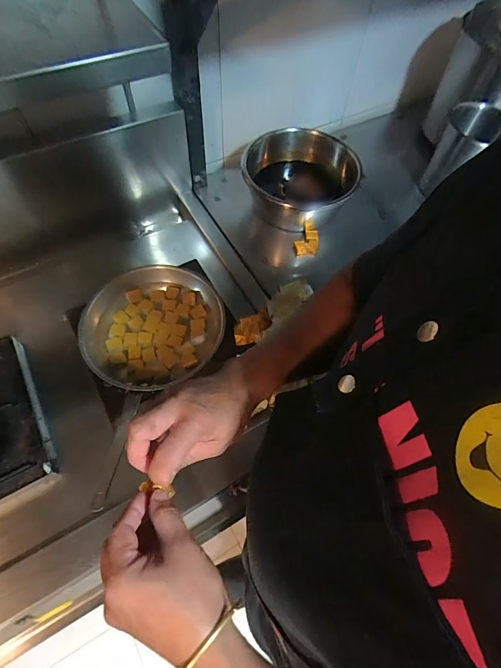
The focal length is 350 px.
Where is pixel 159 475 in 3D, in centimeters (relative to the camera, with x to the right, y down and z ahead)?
(-8.2, 12.7, 31.0)

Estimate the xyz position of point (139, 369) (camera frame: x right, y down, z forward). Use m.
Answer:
(-0.203, 0.066, 0.639)

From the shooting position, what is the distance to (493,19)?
89.3 cm

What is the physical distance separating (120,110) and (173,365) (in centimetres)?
52.1

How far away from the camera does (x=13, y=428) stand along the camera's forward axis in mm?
604

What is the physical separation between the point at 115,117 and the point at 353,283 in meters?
0.627

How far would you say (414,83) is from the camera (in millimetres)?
1130

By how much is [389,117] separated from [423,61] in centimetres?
16.1

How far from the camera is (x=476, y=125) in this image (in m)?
0.827

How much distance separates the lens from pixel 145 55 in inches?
17.33

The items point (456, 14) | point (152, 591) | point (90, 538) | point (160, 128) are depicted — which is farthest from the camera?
point (456, 14)

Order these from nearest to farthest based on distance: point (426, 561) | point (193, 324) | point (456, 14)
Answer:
point (426, 561) → point (193, 324) → point (456, 14)

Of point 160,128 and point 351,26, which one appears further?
point 351,26

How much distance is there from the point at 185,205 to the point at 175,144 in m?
0.135

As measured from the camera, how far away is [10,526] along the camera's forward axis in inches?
22.14

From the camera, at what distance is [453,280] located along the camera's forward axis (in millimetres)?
413

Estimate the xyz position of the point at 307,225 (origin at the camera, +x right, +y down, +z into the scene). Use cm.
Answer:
(13.3, -25.4, 82.9)

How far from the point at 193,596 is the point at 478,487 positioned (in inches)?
8.60

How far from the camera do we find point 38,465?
58.4 cm

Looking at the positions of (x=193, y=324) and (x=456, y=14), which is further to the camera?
(x=456, y=14)

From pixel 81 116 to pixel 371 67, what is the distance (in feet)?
2.690

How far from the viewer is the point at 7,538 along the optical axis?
55.5 cm

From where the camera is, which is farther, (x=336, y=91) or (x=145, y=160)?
(x=336, y=91)
